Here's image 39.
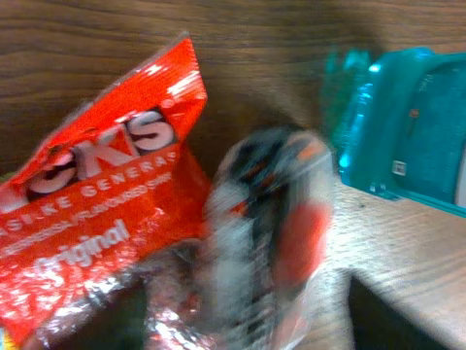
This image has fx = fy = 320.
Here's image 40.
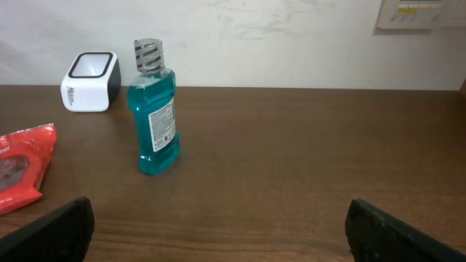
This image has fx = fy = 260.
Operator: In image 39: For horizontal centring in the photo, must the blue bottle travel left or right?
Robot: Left
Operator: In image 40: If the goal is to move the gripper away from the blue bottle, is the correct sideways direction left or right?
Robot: Right
